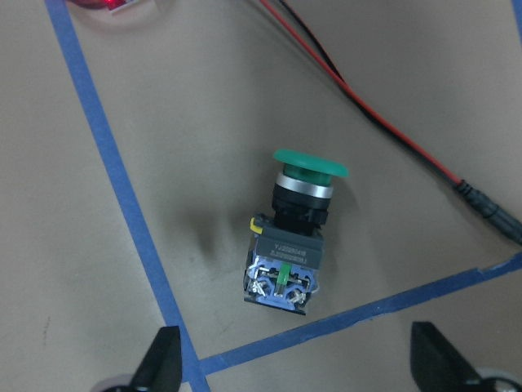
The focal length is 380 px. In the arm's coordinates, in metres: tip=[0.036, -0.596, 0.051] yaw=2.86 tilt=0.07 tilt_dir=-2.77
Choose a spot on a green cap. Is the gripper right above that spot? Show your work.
Green cap: pixel (307, 167)
Going straight down, the gripper lands at: (285, 307)
Offset right in the picture ~ 0.010 m
Offset up in the picture ~ 0.070 m
Picture right, in the arm's axes = (cos(yaw), sin(yaw)) = (cos(2.86), sin(2.86)) = (-0.961, 0.278)
Picture up, in the arm's axes = (-sin(yaw), cos(yaw)) = (-0.278, -0.961)
Move = offset right * picture right + offset up * picture up = 0.010 * (-0.961, 0.278) + 0.070 * (-0.278, -0.961) = (-0.029, -0.064) m
New position = tip + move = (0.036, -0.596) + (-0.029, -0.064) = (0.007, -0.660) m
Length of the move = sqrt((-0.029)**2 + (-0.064)**2) = 0.070 m
Lined up (within 0.02 m)? 0.070 >= 0.02, so no
